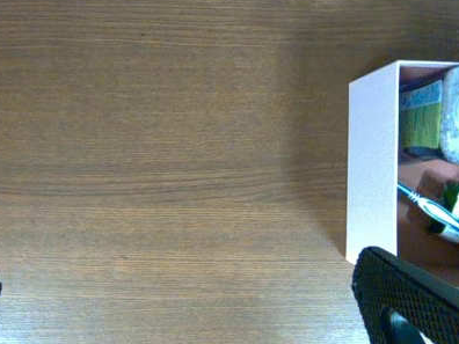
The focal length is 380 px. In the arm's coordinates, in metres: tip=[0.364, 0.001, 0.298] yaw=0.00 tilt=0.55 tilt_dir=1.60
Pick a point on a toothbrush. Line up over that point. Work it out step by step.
Toothbrush: at (429, 206)
Spot straight below the gripper: (185, 195)
Gap right in the image ≈ 0.244 m
Gap up in the image ≈ -0.008 m
Image right, in the arm's axes = (cos(yaw), sin(yaw)) = (cos(0.00), sin(0.00)) = (1.000, 0.000)
Image up, in the arm's axes = (-sin(yaw), cos(yaw)) = (0.000, 1.000)
Move = gap right × image right + gap up × image up = 0.244 × (1.000, 0.000) + (-0.008) × (0.000, 1.000) = (0.244, -0.008) m
Target = tip + move = (0.364, 0.001) + (0.244, -0.008) = (0.608, -0.007) m
Distance to move = √(0.244² + (-0.008)²) = 0.244 m
Lined up to begin with (within 0.02 m)? 0.244 ≥ 0.02, so no
